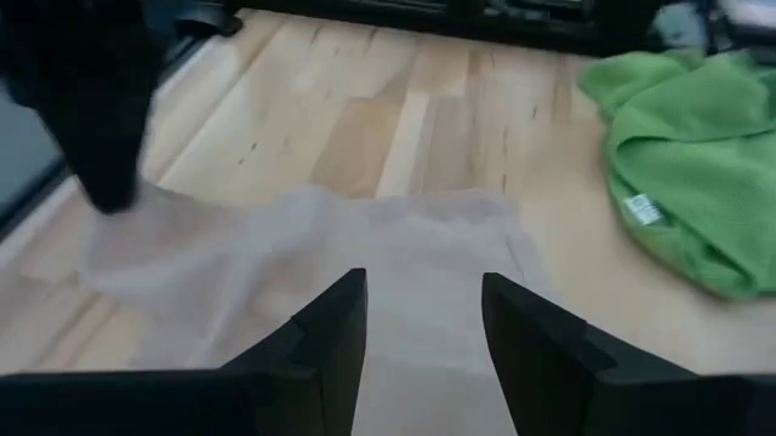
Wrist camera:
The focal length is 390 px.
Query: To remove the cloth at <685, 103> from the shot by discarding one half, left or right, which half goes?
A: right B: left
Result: A: right
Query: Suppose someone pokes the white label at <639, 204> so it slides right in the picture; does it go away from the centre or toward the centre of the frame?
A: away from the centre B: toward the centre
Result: A: away from the centre
